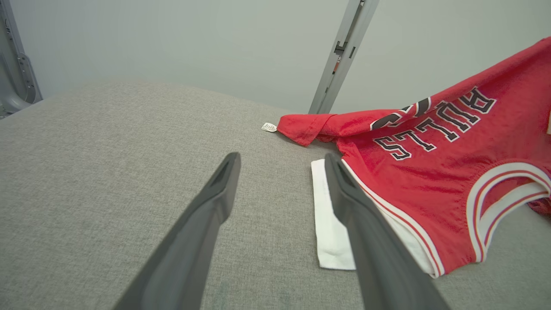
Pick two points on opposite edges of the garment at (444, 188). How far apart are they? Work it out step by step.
Real size ≈ 20.4 cm
Edges: (419, 101), (467, 263)
Size in the image = √((467 - 419)² + (263 - 101)²) = 169 px
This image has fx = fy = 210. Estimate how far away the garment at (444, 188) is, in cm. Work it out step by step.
Depth = focal length · real size / size in the image = 210 · 20.4 / 169 = 25.3 cm
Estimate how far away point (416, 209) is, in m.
0.25
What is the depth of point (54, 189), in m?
0.18
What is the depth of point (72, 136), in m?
0.24
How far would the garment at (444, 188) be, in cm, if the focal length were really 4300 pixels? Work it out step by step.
Depth = focal length · real size / size in the image = 4300 · 20.4 / 169 = 519.1 cm
